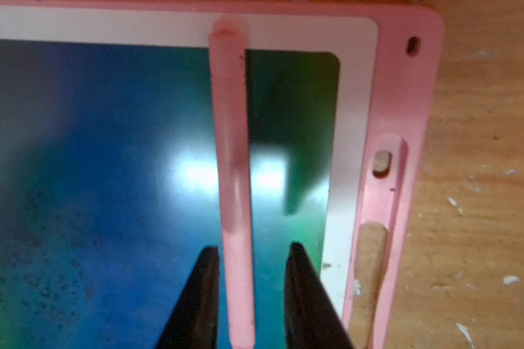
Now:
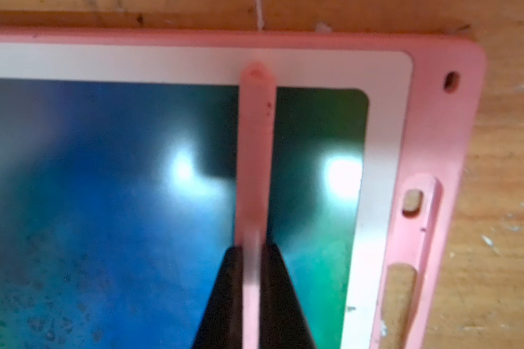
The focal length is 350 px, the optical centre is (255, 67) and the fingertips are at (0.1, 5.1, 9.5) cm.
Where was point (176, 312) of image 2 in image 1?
[163, 269]
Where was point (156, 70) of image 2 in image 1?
[146, 33]
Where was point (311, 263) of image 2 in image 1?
[289, 220]
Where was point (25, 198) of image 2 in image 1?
[26, 156]
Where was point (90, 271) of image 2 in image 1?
[85, 228]
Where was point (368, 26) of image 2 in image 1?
out of view
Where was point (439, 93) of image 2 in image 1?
[402, 57]
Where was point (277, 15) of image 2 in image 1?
out of view
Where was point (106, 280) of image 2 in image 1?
[99, 238]
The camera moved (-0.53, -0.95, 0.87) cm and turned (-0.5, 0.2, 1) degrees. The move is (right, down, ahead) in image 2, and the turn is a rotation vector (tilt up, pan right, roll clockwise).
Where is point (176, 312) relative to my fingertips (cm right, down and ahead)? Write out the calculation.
Match in image 1: (163, 269)
Lens distortion: small
Corrected for the turn = (163, 269) rotated by (0.5, -0.2, -1) degrees = (166, 267)
Parallax in y = 267 - 312 = -45 px
Pixels from centre = 267 - 67 = 200 px
Depth = (focal length * move down - pixels from centre * move ahead) / parallax = (350 * (-0.95) - 200 * 0.87) / (-45) = (-332.5 - 174) / (-45) = -506.5 / (-45) = 11.3 cm
Right of the camera: about -2.5 cm
Down from the camera: about 7.4 cm
Offset = (right, down, depth) - fingertips = (-2.5, 7.4, 11.3) - (0.1, 5.1, 9.5) = (-2.6, 2.3, 1.8) cm
Between the fingers? no
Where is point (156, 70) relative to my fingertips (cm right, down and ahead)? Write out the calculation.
Match in image 1: (146, 33)
Lens distortion: small
Corrected for the turn = (146, 33) rotated by (0.5, -0.2, -1) degrees = (144, 32)
Parallax in y = 32 - 70 = -38 px
Pixels from centre = 32 - 67 = -35 px
Depth = (focal length * move down - pixels from centre * move ahead) / parallax = (350 * (-0.95) - (-35) * 0.87) / (-38) = (-332.5 - (-30.45)) / (-38) = -302.05 / (-38) = 7.9 cm
Right of the camera = (x - centre x) * depth / focal length = (156 - 255) * 7.9 / 350 = -2.2 cm
Down from the camera = (y - centre y) * depth / focal length = (70 - 67) * 7.9 / 350 = 0.1 cm
Offset = (right, down, depth) - fingertips = (-2.2, 0.1, 7.9) - (0.1, 5.1, 9.5) = (-2.3, -5.0, -1.6) cm
Between the fingers? no
